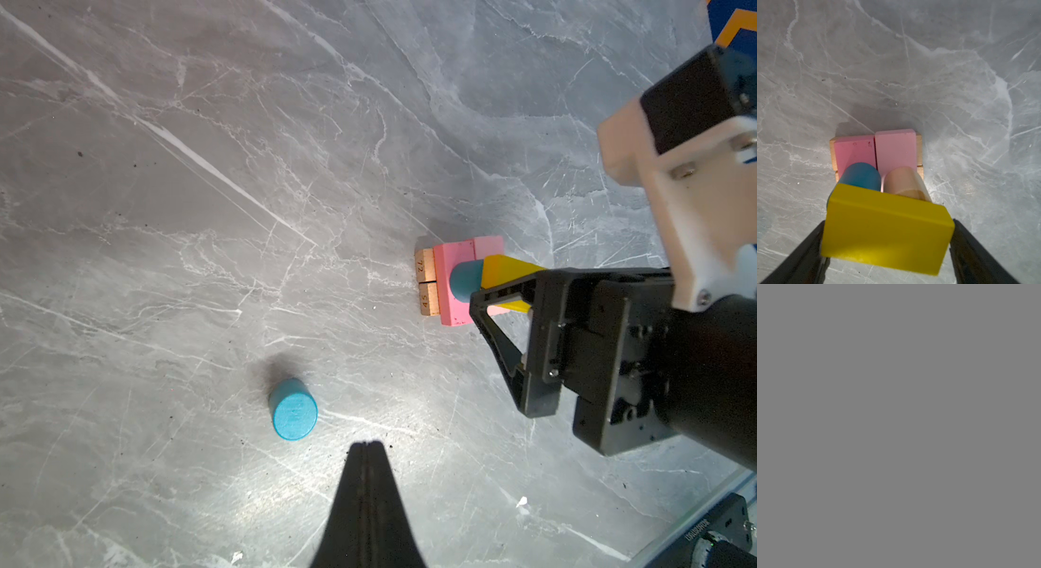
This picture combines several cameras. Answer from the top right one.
How close are the fingertips to the tan cylinder located at (904, 181), distance-wise in metres? No need to be exact.
about 0.03m
wrist camera: gripper needs up or down to point at the glossy yellow bar located at (887, 228)?
up
